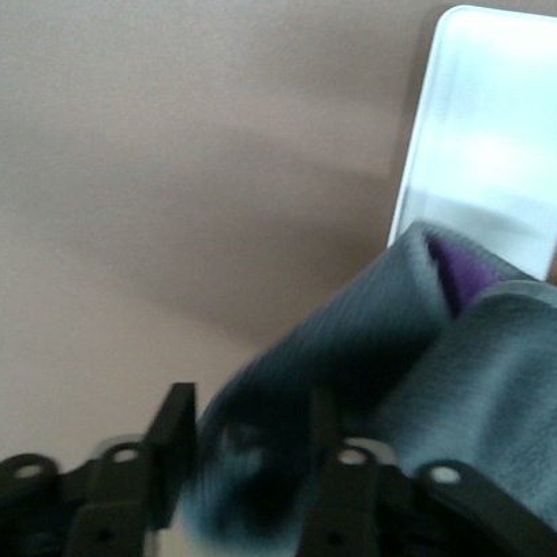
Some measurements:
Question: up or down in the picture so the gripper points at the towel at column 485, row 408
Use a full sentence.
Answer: Going by the hand-eye camera, the hand must shift toward the towel at column 485, row 408 up.

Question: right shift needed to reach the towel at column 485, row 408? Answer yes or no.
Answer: Yes

